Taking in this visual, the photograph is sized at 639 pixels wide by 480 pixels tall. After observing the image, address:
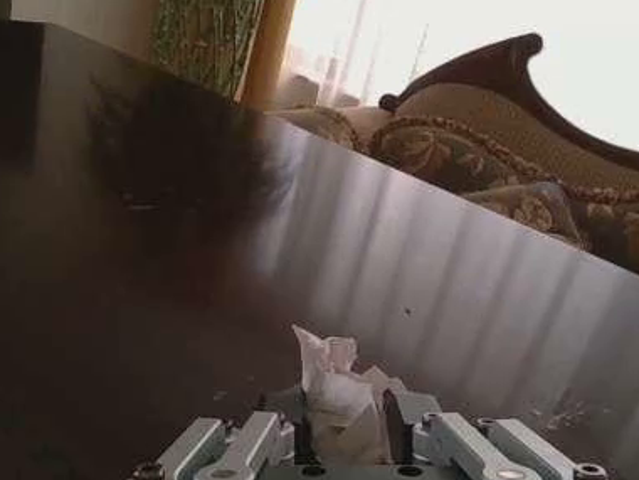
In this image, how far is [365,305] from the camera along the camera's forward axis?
30.5 cm

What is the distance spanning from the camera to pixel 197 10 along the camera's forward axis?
2084 millimetres

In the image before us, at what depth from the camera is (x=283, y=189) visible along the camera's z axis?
424 millimetres

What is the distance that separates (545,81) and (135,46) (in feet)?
5.485

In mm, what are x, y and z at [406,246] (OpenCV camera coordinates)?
(50, 4, 382)

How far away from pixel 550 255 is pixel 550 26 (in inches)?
76.75

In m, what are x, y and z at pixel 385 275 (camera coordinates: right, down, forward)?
(0.034, 0.018, 0.339)

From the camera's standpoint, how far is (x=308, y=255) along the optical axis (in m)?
0.339

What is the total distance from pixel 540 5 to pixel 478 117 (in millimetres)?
718

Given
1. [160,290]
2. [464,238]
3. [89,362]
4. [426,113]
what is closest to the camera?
[89,362]

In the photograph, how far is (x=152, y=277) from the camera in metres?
0.284

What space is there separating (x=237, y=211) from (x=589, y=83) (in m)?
2.025

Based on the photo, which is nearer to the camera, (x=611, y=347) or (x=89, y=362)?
(x=89, y=362)

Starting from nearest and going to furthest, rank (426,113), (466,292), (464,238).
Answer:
(466,292)
(464,238)
(426,113)

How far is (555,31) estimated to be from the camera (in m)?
2.141

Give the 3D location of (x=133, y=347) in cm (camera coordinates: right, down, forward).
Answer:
(-6.7, 3.9, 23.5)

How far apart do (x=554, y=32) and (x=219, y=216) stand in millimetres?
2068

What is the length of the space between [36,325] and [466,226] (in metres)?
0.289

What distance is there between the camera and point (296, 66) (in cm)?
276.4

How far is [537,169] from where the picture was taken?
4.906 feet

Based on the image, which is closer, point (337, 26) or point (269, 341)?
point (269, 341)

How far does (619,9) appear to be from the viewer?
6.661 feet

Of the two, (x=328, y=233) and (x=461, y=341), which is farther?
(x=328, y=233)
